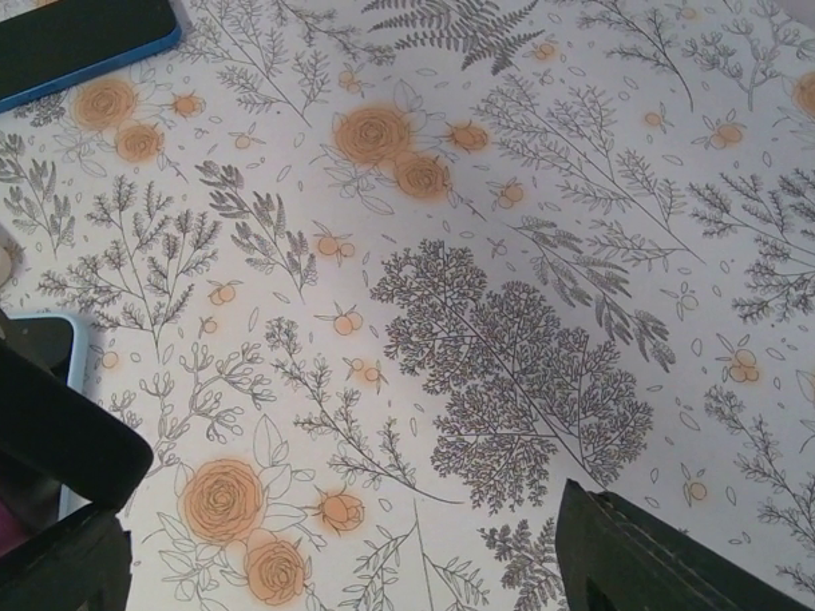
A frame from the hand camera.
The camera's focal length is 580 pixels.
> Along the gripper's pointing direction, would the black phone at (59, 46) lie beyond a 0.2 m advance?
Yep.
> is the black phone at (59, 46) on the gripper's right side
Nope.
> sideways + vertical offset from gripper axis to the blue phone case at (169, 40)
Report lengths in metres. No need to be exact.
0.12 m left and 0.08 m up.
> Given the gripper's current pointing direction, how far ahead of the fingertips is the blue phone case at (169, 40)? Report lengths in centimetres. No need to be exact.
34 cm.
